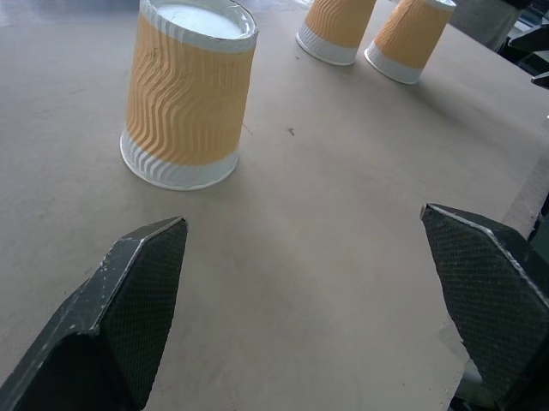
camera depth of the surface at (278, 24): 0.38 m.
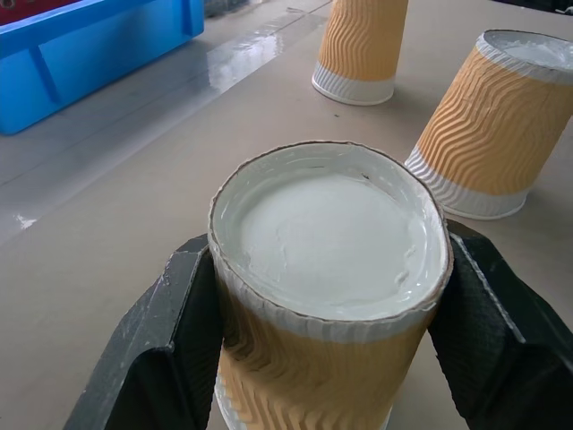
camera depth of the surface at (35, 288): 0.15 m.
